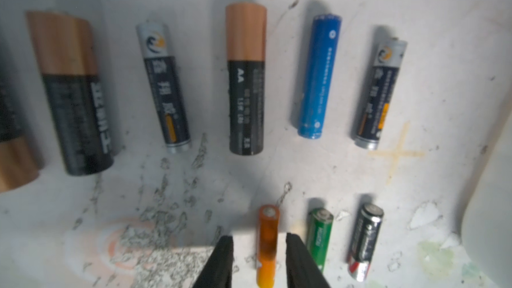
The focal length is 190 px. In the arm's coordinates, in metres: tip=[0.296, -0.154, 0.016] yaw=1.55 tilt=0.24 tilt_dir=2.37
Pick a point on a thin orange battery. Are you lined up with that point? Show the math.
Thin orange battery: pixel (268, 248)
Spot straight below the gripper: (260, 233)
Gap right in the image ≈ 0.003 m
Gap up in the image ≈ -0.004 m
Image right, in the arm's axes = (cos(yaw), sin(yaw)) = (cos(1.55), sin(1.55)) = (0.021, 1.000)
Image up, in the arm's axes = (-sin(yaw), cos(yaw)) = (-1.000, 0.021)
Move = gap right × image right + gap up × image up = 0.003 × (0.021, 1.000) + (-0.004) × (-1.000, 0.021) = (0.004, 0.003) m
Target = tip + move = (0.296, -0.154) + (0.004, 0.003) = (0.300, -0.151) m
Distance to move = √(0.004² + 0.003²) = 0.005 m
Lined up (within 0.02 m)? 0.005 < 0.02, so yes
